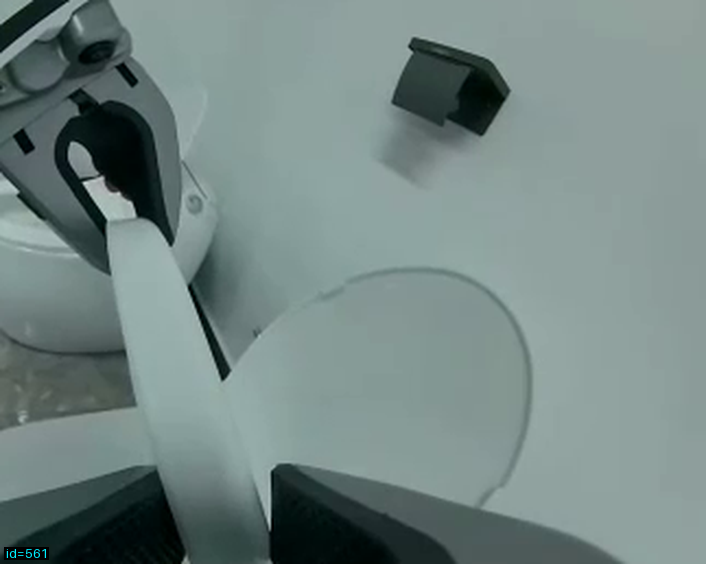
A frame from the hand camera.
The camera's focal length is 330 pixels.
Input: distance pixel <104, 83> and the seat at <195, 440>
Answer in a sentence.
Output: My estimate is 0.168 meters.
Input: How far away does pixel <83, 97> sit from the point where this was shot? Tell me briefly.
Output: About 0.111 meters.
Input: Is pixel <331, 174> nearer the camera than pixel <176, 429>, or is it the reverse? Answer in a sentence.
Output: Pixel <176, 429> is nearer.
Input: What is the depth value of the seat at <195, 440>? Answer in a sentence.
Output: It's roughly 0.076 meters from the lens.
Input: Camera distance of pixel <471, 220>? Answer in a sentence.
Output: The depth is 0.620 meters.
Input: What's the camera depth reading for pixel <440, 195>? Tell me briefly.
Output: About 0.657 meters from the camera.
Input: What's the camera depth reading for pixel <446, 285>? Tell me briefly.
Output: Roughly 0.369 meters from the viewpoint.
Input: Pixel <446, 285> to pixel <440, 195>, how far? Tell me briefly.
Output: About 0.340 meters.
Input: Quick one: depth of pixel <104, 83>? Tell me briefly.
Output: Looks like 0.117 meters.
